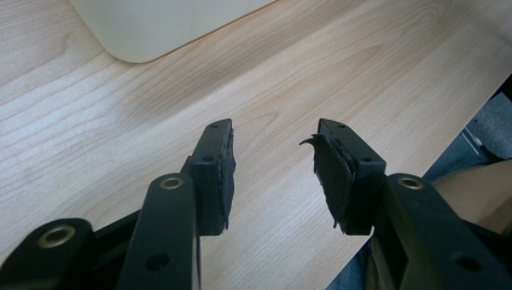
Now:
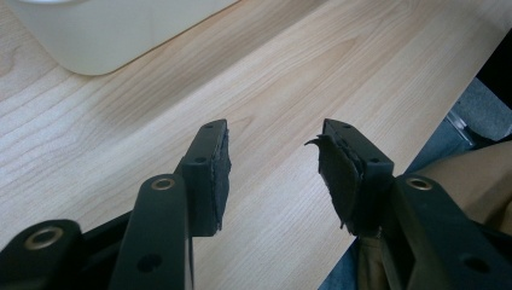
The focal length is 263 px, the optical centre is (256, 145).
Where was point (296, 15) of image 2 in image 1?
[324, 19]
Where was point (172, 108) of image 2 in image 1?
[203, 98]
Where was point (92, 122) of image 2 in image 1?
[130, 106]
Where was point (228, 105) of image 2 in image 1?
[256, 100]
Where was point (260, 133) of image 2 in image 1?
[284, 128]
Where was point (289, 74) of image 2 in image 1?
[314, 75]
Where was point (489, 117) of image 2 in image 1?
[506, 138]
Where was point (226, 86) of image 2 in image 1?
[255, 82]
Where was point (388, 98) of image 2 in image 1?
[408, 105]
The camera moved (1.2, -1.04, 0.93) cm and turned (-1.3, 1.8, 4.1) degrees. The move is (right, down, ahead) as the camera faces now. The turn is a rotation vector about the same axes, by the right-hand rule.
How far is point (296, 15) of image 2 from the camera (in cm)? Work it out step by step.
In image 1: (324, 19)
Lens distortion: small
With the camera's turn undone = (324, 19) rotated by (1.3, -1.8, -4.1) degrees = (307, 8)
Disparity in x = 307 - 296 = 11 px
Pixels from centre = 307 - 256 = 51 px
Depth = (focal length · move right - pixels from centre · move ahead) / disparity = (263 · 1.2 - 51 · 0.93) / 11 = (315.6 - 47.43) / 11 = 268.17 / 11 = 24.4 cm
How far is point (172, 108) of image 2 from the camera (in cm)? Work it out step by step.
In image 1: (203, 98)
Lens distortion: small
With the camera's turn undone = (203, 98) rotated by (1.3, -1.8, -4.1) degrees = (191, 96)
Disparity in x = 191 - 172 = 19 px
Pixels from centre = 191 - 256 = -65 px
Depth = (focal length · move right - pixels from centre · move ahead) / disparity = (263 · 1.2 - (-65) · 0.93) / 19 = (315.6 - (-60.45)) / 19 = 376.05 / 19 = 19.8 cm
